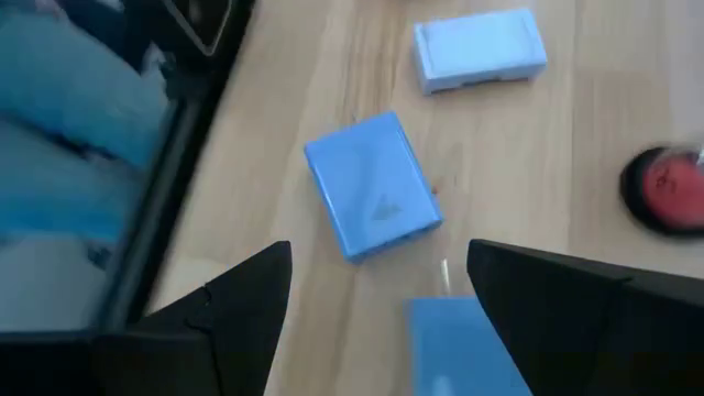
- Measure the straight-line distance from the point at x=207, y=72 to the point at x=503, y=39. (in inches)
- Roughly 6.3 inches in a straight line.
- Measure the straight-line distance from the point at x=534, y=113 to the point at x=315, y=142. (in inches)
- Roughly 4.5 inches in a straight line.
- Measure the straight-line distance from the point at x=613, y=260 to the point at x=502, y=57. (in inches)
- Roughly 4.3 inches in a straight line.
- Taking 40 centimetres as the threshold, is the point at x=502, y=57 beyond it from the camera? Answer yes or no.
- no
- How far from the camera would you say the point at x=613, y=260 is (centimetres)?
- Estimated at 16.1 centimetres.
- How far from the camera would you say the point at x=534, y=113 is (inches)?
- Approximately 7.3 inches.
